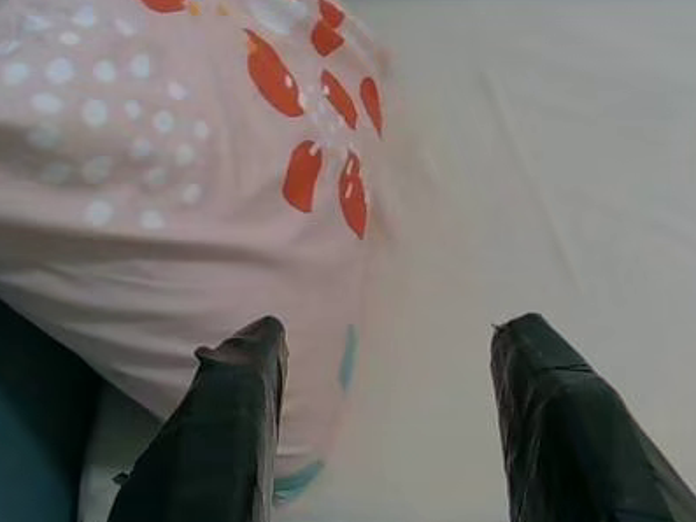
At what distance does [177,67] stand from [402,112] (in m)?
0.446

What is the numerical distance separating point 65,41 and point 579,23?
30.51 inches

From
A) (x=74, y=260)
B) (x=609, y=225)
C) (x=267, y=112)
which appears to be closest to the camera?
(x=74, y=260)

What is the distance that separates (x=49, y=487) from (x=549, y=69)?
711 mm

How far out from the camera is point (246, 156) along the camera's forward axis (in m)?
0.448

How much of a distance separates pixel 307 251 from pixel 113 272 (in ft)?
0.453

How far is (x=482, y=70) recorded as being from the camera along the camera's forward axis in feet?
2.901

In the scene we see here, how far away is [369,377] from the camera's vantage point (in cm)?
54.3

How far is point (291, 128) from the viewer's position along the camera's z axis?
50.0cm

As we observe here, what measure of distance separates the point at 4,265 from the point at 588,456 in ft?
1.212

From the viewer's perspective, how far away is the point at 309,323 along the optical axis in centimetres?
47.6

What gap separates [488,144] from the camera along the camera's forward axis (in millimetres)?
774

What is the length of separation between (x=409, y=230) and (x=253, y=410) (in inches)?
23.77

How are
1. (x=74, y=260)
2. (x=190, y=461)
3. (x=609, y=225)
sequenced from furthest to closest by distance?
(x=609, y=225)
(x=74, y=260)
(x=190, y=461)

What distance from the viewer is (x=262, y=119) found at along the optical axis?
0.472m

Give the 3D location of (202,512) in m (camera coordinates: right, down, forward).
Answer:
(-0.014, 0.024, 0.067)

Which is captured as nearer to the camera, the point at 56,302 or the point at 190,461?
the point at 190,461

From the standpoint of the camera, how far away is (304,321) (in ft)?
1.544

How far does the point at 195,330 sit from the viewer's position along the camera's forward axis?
42.0cm

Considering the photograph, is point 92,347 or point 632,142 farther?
point 632,142

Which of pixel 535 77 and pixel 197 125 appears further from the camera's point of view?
pixel 535 77

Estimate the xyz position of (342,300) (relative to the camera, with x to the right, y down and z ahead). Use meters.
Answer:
(-0.004, 0.029, 0.518)

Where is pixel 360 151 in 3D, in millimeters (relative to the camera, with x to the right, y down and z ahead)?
(11, -96, 629)
